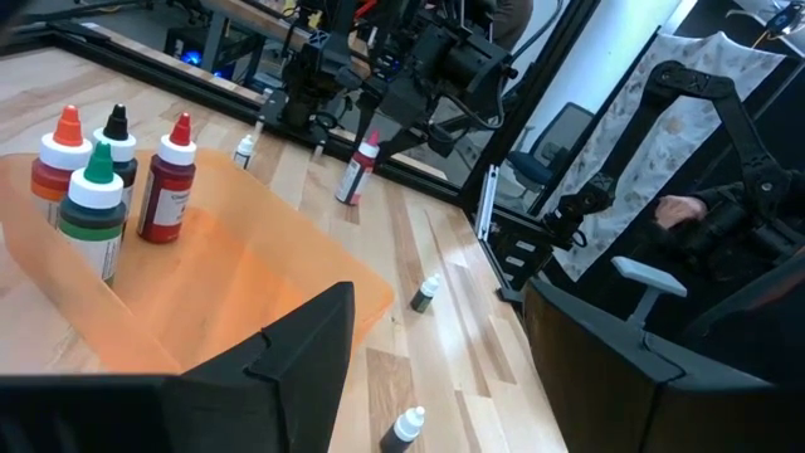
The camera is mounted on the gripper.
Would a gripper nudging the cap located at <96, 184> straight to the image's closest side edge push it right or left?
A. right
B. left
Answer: B. left
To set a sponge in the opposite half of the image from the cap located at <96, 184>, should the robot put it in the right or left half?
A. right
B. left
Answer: A. right
